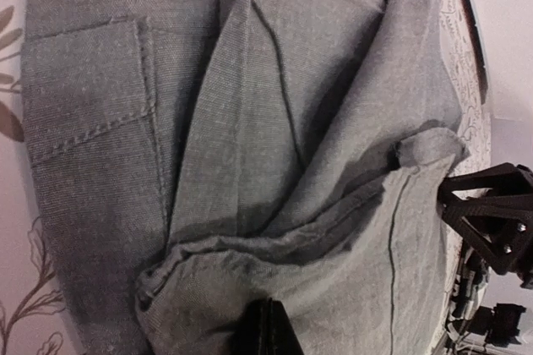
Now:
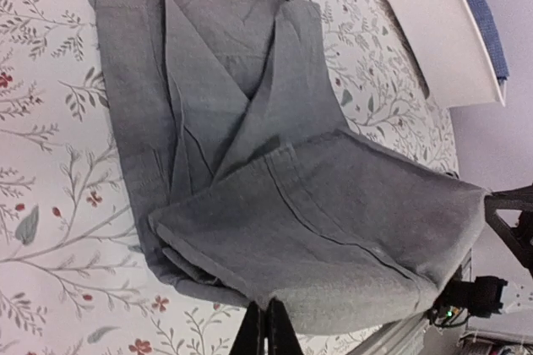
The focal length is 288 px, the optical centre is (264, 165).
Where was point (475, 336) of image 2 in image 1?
[471, 350]
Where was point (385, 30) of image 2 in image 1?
[460, 15]
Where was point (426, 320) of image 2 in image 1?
[445, 348]
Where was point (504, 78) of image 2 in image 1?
out of view
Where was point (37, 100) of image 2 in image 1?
out of view
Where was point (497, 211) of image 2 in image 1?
moved
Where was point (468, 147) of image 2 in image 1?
[500, 159]
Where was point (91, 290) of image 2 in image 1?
out of view
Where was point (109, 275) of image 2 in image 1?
out of view
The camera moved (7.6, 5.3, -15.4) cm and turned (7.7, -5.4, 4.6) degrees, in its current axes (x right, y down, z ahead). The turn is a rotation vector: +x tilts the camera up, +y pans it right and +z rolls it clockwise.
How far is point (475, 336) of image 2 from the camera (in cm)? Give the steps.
Match in image 1: (471, 350)
Lens distortion: too large to triangulate
Depth: about 60.2 cm
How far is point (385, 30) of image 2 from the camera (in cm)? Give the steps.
Match in image 1: (460, 15)
Lens distortion: too large to triangulate
Depth: about 48.0 cm
